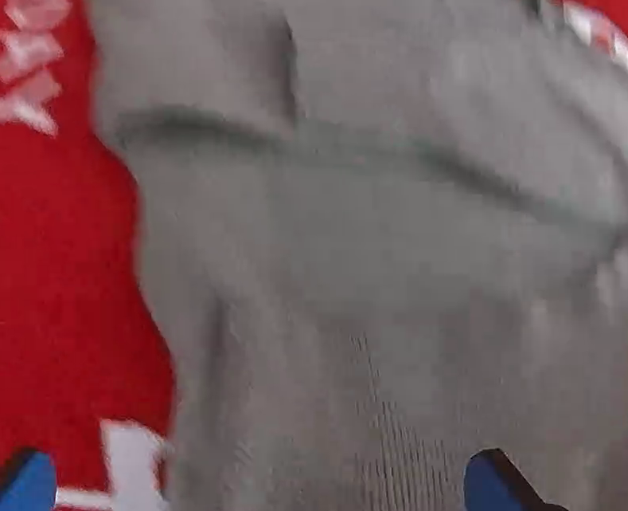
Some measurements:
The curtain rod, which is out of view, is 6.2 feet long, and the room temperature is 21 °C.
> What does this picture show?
A blurry close-up shows a crumpled grey piece of fabric lying on a red surface with white markings, with blue gripper tips at the bottom edge.
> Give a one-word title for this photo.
Fabric
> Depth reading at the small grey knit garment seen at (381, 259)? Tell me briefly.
About 19.0 cm from the camera.
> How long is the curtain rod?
The curtain rod is 6.2 feet long.
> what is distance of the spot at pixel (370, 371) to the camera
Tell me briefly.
I'd estimate 17.0 cm.
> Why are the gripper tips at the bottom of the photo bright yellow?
They're blue, not yellow.
